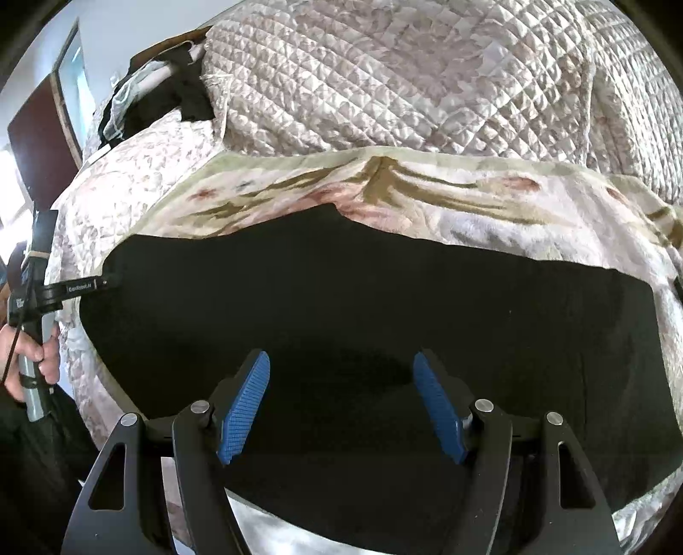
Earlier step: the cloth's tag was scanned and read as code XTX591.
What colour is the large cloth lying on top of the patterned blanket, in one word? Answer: Black
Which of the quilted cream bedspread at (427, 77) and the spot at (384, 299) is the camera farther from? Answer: the quilted cream bedspread
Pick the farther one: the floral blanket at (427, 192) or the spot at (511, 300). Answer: the floral blanket at (427, 192)
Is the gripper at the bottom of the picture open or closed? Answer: The gripper is open.
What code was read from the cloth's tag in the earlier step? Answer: The code read from the tag was XTX591.
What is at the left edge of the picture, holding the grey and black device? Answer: It is a person's hand.
